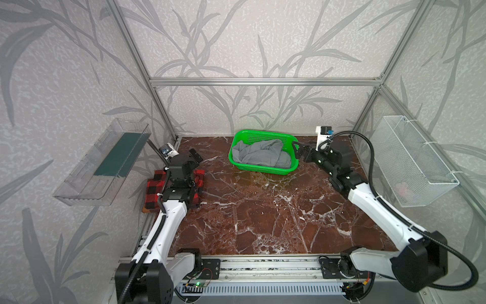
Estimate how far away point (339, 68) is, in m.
0.945
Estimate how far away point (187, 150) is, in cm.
117.8
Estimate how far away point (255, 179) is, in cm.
103.7
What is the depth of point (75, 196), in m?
0.598
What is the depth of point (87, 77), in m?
0.639
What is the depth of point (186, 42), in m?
0.847
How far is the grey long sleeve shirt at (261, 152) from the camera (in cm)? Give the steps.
Edge pixels: (261, 139), (261, 165)
Real size ~ 15.3 cm
Size in pixels = 165 - 139 = 26 px
Focal length ~ 190 px
Distance = focal length * real size / size in pixels = 190 * 15.3 / 26 = 111.8 cm
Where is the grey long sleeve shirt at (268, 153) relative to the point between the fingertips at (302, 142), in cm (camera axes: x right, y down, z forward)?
-11.8, 4.7, 31.2
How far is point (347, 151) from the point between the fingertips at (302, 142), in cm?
23.2
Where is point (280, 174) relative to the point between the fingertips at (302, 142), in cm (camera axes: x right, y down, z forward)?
-5.5, 16.5, 25.8
